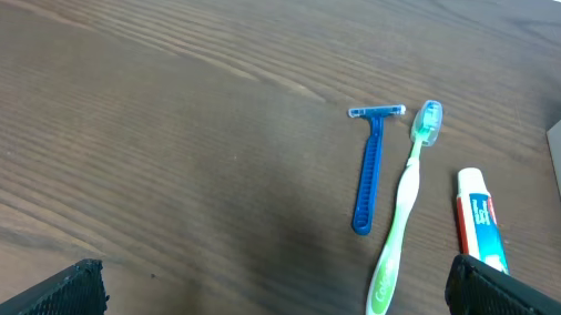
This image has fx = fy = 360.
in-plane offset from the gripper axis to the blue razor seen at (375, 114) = 89 mm right and 33 mm down
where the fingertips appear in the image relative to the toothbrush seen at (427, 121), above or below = below
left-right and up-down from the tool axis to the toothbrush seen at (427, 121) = 127 mm right and 33 mm down
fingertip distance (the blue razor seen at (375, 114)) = 229 mm
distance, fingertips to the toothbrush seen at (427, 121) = 235 mm
